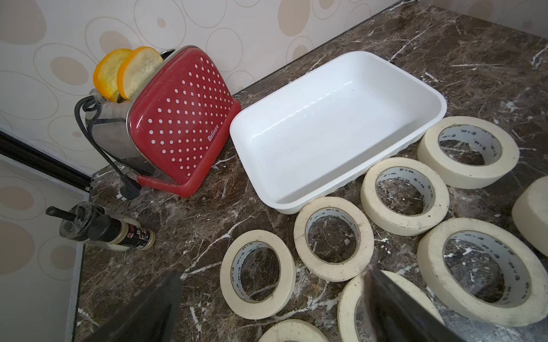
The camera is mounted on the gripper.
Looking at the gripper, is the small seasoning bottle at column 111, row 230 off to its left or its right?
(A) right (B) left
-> B
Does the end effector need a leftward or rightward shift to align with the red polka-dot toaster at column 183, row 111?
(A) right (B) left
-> B
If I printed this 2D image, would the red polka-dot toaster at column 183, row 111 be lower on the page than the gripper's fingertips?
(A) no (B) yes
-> A
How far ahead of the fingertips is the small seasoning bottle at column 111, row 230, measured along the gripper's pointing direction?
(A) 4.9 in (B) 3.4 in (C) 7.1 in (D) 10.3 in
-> C
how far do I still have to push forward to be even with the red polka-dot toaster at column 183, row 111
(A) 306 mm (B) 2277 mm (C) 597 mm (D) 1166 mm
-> A
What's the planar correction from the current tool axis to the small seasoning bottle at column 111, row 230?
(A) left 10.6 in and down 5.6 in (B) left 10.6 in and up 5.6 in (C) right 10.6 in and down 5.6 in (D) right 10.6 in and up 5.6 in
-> A
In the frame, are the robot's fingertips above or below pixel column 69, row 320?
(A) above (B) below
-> A
